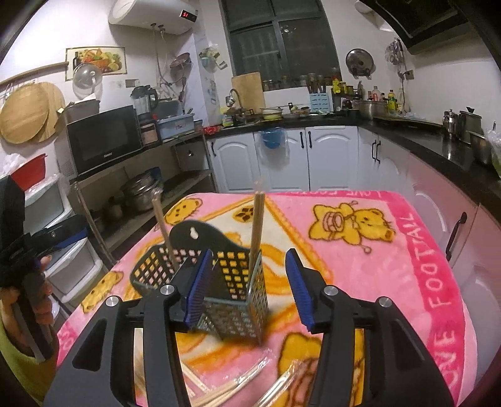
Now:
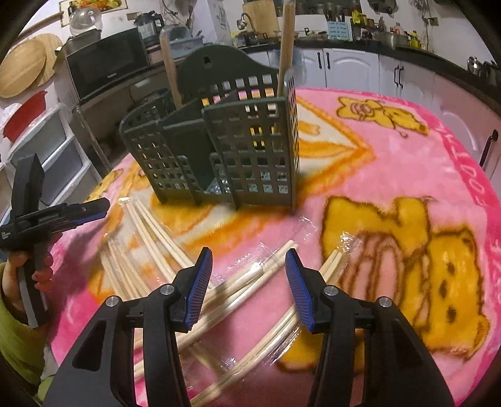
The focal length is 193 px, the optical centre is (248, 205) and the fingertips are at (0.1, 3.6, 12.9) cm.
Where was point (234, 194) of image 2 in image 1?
[219, 332]
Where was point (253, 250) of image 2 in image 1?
[234, 370]
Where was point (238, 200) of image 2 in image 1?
[222, 335]
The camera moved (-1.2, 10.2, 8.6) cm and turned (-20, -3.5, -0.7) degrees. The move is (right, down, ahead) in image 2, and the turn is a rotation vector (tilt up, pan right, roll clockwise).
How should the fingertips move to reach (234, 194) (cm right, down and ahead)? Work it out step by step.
In image 1: (219, 332)
Lens distortion: too large to triangulate
Estimated depth ≈ 18.8 cm
Right of the camera = (x - centre x) × depth / focal length = (234 - 248) × 18.8 / 193 = -1.4 cm
Down from the camera = (y - centre y) × depth / focal length = (194 - 205) × 18.8 / 193 = -1.1 cm
From the fingertips = (right, down, depth) - fingertips = (-1.4, -1.1, 18.8) - (0.1, 3.6, 12.9) = (-1.5, -4.7, 5.9) cm
Would closing now pinch that exact spot? no
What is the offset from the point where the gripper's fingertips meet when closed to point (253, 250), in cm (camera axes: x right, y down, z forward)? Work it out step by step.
In image 1: (234, 370)
Lens distortion: too large to triangulate
Estimated depth ≈ 16.2 cm
Right of the camera = (x - centre x) × depth / focal length = (253 - 248) × 16.2 / 193 = 0.4 cm
Down from the camera = (y - centre y) × depth / focal length = (250 - 205) × 16.2 / 193 = 3.8 cm
From the fingertips = (right, down, depth) - fingertips = (0.4, 3.8, 16.2) - (0.1, 3.6, 12.9) = (0.3, 0.2, 3.3) cm
Would closing now pinch that exact spot? no
